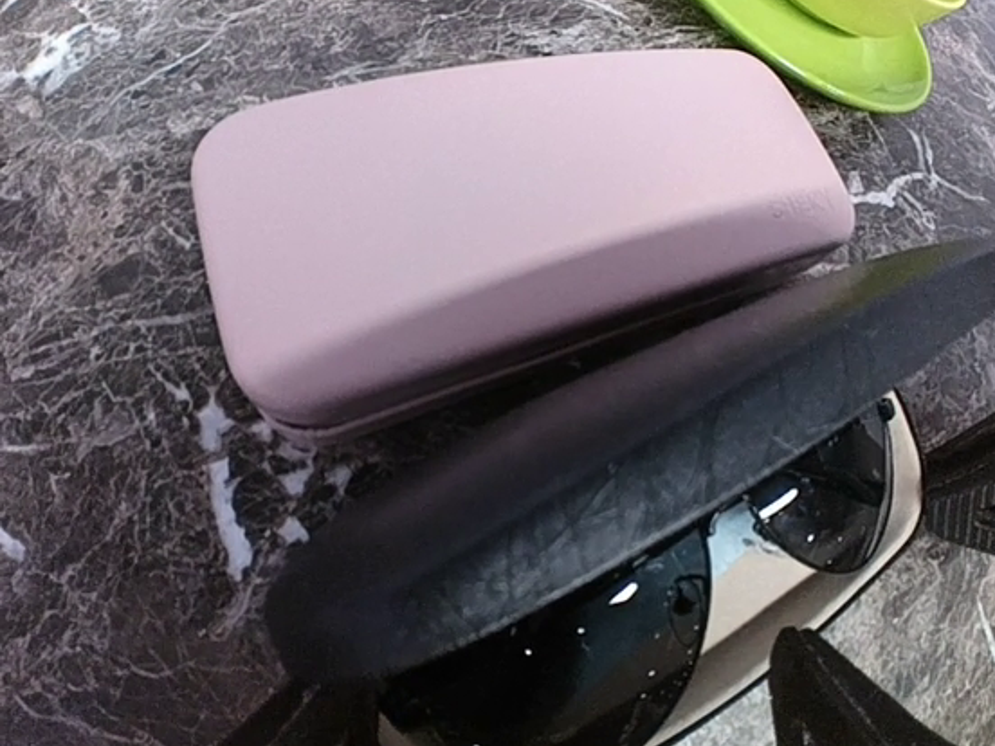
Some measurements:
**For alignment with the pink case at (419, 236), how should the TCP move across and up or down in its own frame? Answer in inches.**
left 1.2 in, then up 2.3 in

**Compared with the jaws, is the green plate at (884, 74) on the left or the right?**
right

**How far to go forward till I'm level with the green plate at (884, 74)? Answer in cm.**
19.8 cm

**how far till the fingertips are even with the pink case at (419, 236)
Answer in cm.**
5.1 cm

